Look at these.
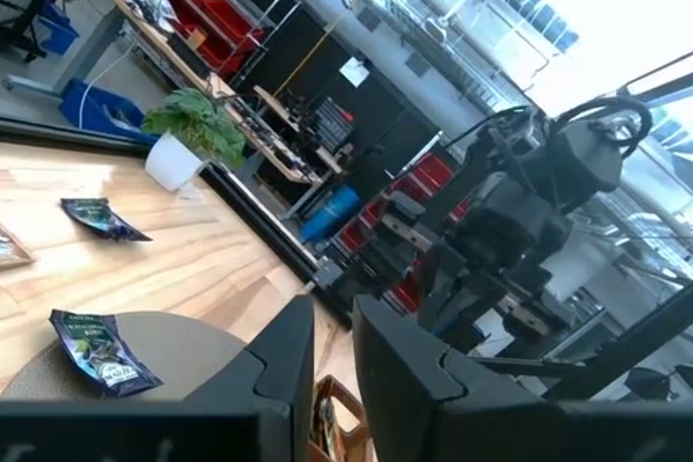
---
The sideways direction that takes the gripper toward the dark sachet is left.
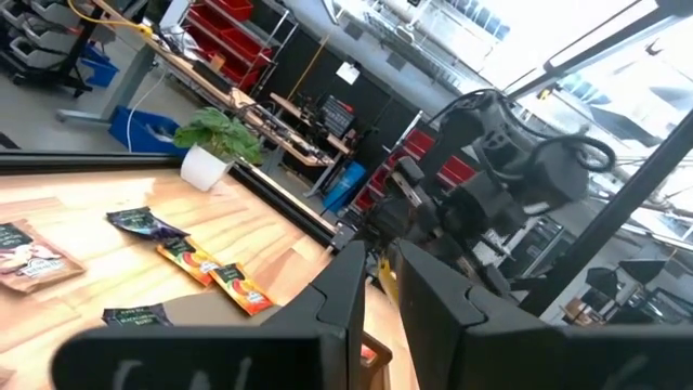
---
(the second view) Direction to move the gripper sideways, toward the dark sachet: left.
